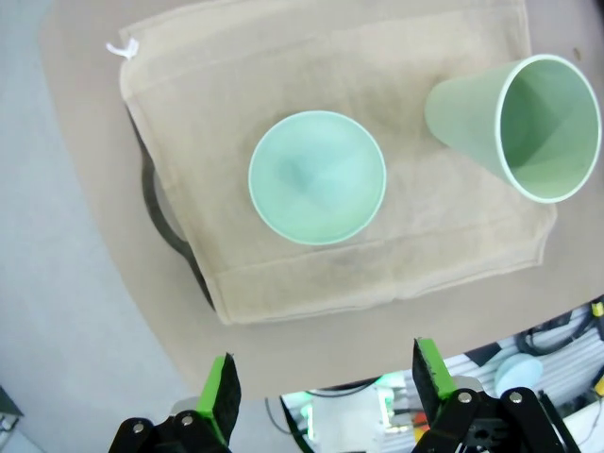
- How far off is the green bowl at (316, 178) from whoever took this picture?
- 31 centimeters
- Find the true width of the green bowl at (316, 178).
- 12 centimeters
